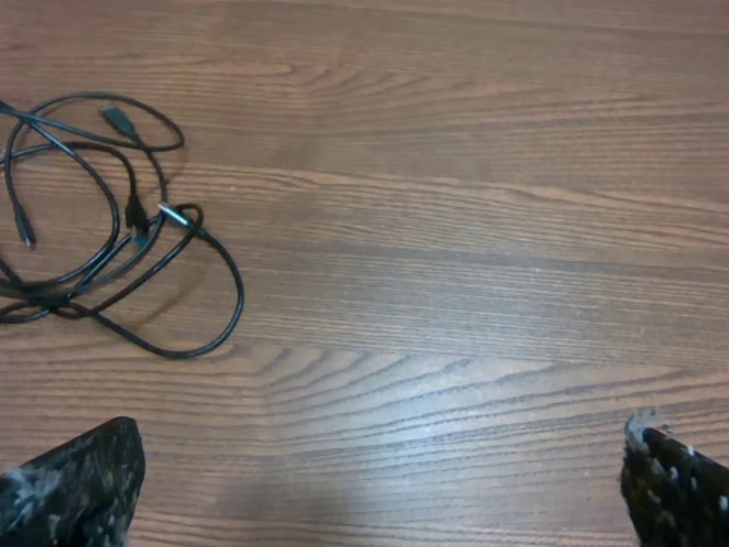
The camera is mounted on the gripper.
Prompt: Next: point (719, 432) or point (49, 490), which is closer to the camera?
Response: Point (49, 490).

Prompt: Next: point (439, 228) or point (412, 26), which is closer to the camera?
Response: Point (439, 228).

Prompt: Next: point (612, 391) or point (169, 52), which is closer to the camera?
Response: Point (612, 391).

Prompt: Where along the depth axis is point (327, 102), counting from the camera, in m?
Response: 0.476 metres.

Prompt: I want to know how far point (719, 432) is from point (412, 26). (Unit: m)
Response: 0.471 metres.

